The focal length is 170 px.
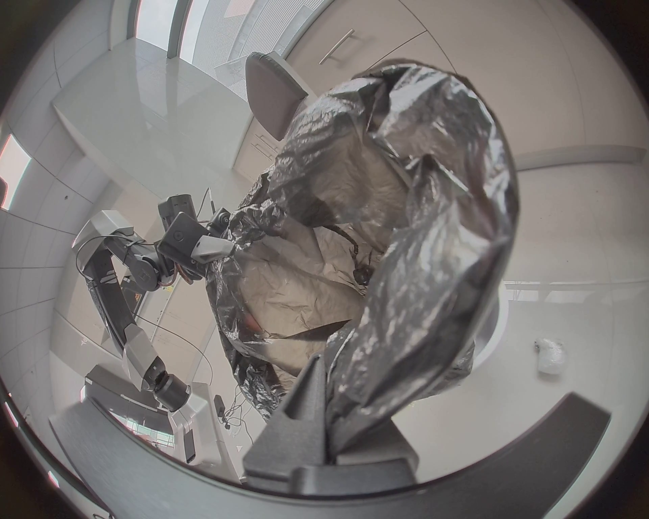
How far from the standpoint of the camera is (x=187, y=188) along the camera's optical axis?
884mm

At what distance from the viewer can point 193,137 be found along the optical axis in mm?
864

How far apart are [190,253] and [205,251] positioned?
3.4 cm

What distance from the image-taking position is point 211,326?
219.0 cm

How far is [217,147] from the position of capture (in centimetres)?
97.2

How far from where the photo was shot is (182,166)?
851mm

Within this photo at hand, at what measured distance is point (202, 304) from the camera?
6.983 ft

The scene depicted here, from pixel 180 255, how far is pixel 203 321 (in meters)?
2.684

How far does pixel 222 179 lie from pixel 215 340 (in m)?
2.050

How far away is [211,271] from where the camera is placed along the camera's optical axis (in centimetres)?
16.1

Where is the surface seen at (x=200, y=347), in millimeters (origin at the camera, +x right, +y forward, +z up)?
(-1837, 2082, -1295)

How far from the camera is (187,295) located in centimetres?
200.4

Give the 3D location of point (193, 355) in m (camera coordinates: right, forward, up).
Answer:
(-1.938, 2.001, -1.411)

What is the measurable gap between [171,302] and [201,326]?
55.4 centimetres

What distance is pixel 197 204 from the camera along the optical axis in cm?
94.2

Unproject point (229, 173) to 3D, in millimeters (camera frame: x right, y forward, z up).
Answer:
(-661, 1039, 594)
